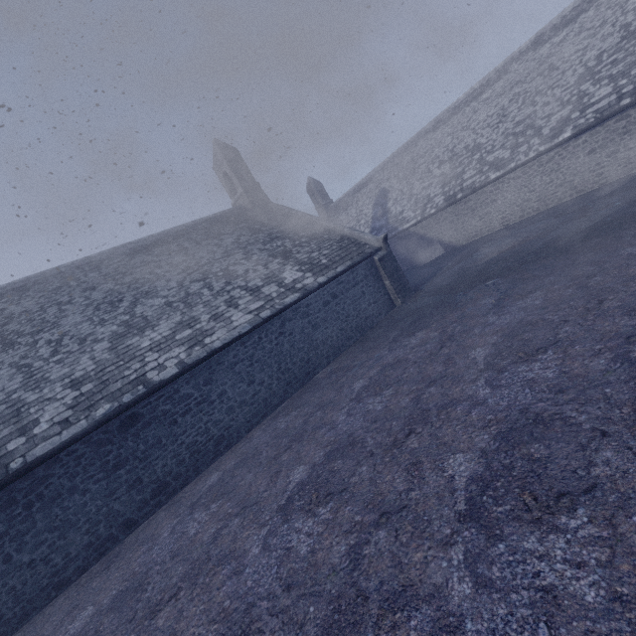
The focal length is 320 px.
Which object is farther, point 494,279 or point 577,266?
point 494,279

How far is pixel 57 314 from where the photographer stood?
11.3 metres

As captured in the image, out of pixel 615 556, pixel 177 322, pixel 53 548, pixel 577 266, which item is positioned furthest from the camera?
pixel 177 322

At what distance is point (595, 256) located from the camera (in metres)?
8.44

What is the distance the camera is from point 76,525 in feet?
24.8

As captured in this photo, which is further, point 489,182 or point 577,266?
point 489,182

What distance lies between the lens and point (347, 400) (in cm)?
848

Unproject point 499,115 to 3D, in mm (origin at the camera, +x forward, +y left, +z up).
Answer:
(19719, -11246, 12540)

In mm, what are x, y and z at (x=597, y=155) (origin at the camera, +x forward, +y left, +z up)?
(15227, -13395, 7780)

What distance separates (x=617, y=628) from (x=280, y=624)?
3272 mm

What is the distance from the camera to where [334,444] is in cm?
679

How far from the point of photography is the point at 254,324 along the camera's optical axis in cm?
1094

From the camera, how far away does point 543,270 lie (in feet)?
31.3

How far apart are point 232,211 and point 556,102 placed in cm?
1827

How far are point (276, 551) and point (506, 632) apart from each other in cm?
326

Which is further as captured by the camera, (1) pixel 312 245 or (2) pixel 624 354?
(1) pixel 312 245

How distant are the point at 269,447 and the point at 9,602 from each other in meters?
6.12

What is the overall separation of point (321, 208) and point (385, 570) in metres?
36.0

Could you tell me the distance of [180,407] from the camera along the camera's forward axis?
367 inches

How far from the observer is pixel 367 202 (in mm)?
29578

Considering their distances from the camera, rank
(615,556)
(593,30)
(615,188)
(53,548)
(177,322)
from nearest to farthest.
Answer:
(615,556)
(53,548)
(177,322)
(615,188)
(593,30)

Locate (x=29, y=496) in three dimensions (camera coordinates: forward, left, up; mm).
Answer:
(7242, 6575, -4062)

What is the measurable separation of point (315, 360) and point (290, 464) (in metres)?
5.49
